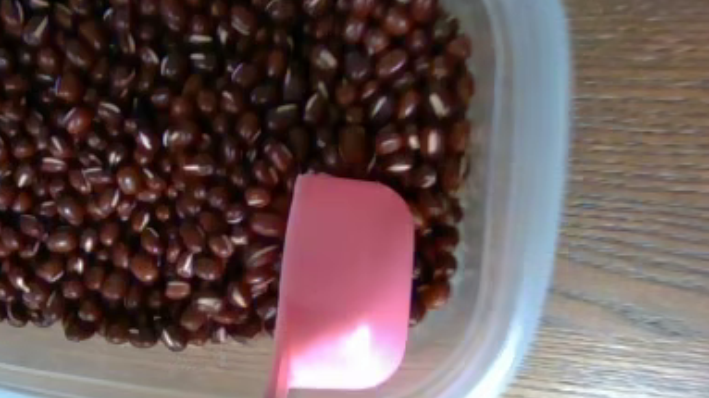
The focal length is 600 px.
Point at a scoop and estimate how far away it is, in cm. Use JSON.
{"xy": [343, 323], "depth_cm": 11.3}
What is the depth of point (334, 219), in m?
0.119
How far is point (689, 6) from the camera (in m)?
0.151
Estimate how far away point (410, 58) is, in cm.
13.5
